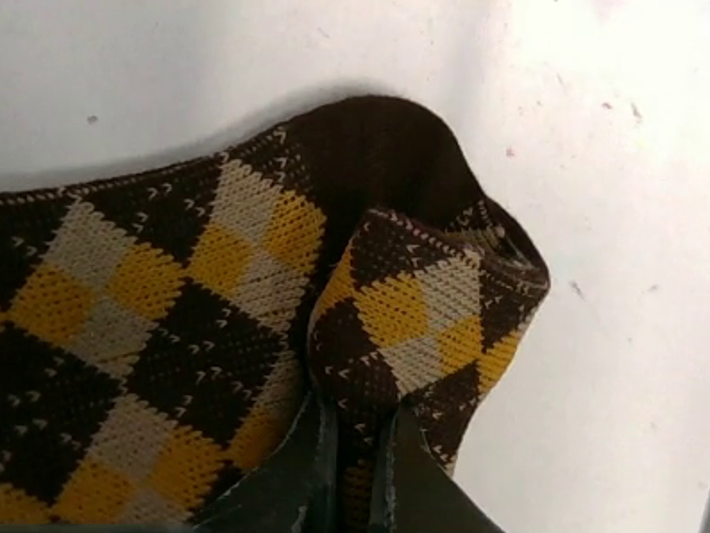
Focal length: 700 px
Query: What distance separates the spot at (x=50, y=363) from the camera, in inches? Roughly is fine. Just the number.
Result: 5
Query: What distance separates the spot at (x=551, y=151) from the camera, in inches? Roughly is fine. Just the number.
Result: 8
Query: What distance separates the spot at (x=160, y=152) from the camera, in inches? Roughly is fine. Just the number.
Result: 6
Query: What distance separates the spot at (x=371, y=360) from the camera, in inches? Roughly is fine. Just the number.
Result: 5
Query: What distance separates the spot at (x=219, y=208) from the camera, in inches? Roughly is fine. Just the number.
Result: 6
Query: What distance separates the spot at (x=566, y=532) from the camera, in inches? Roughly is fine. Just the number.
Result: 9
